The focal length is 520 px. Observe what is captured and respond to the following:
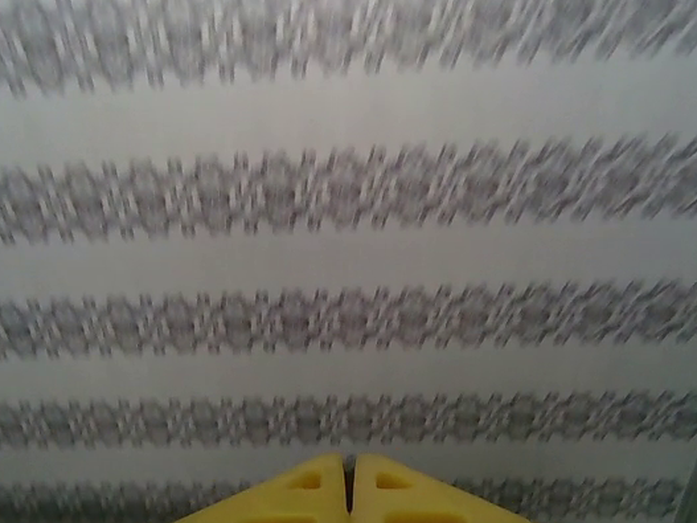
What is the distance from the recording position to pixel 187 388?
0.567m

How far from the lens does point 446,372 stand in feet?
1.788

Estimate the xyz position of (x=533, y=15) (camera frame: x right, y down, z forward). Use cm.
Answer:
(13.9, -18.4, 39.7)

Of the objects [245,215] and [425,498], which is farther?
[245,215]

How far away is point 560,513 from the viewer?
24.86 inches

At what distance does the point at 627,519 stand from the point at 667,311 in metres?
0.306

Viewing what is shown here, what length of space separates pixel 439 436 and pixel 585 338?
192 millimetres

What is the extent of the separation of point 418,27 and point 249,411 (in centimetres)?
42.2

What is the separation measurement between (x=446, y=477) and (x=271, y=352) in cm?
26.6

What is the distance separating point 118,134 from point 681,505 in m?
0.742

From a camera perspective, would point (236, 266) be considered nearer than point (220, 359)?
Yes

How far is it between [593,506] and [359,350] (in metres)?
0.368

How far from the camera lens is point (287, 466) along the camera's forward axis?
0.615m

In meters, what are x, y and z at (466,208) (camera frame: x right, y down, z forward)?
(0.104, -0.046, 0.466)

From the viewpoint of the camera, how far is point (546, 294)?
500 mm

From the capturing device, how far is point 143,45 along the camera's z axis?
1.370 feet

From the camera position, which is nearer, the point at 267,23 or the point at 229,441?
the point at 267,23

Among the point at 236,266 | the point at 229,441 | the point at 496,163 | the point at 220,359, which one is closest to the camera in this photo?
the point at 496,163

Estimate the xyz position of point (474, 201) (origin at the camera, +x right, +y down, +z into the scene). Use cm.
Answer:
(11.1, -5.2, 46.3)

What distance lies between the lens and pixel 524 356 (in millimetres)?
532

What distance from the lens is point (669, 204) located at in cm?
45.5

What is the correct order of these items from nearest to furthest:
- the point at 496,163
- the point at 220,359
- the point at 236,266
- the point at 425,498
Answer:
the point at 425,498 → the point at 496,163 → the point at 236,266 → the point at 220,359

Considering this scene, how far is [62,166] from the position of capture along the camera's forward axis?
46.2 centimetres
